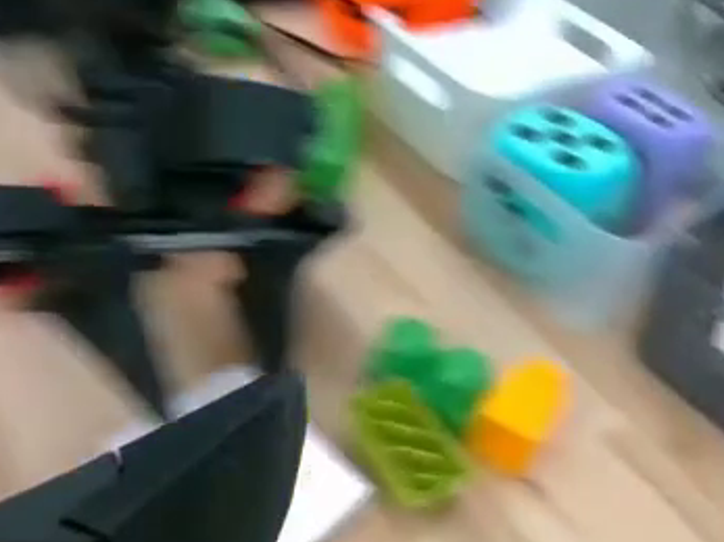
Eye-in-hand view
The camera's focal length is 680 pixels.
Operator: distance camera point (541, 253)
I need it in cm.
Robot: 39.3 centimetres
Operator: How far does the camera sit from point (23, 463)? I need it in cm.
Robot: 31.6 centimetres
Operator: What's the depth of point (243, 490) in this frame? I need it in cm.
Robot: 8.8 centimetres
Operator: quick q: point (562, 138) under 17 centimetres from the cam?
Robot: no
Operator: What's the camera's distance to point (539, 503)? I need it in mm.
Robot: 316 millimetres
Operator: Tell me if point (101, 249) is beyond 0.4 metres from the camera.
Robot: no
